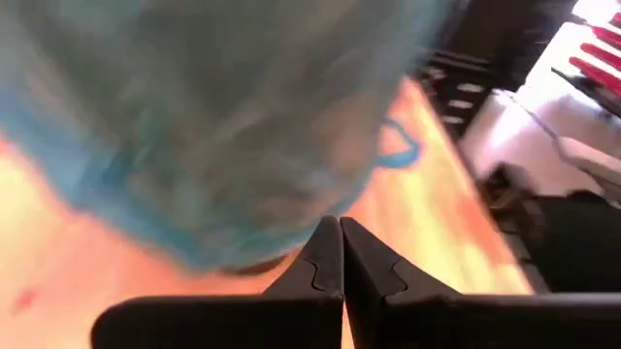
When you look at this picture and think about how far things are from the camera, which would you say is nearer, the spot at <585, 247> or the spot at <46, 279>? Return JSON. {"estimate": "spot at <46, 279>"}
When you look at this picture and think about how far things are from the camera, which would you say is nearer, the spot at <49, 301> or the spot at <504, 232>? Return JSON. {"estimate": "spot at <49, 301>"}
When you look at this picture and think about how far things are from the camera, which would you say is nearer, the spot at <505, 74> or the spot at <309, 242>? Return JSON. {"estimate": "spot at <309, 242>"}
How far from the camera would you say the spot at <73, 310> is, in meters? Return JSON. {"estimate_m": 0.200}
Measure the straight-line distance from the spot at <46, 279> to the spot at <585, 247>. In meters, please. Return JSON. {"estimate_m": 0.509}
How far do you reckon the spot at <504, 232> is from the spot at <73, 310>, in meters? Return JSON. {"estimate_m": 0.407}
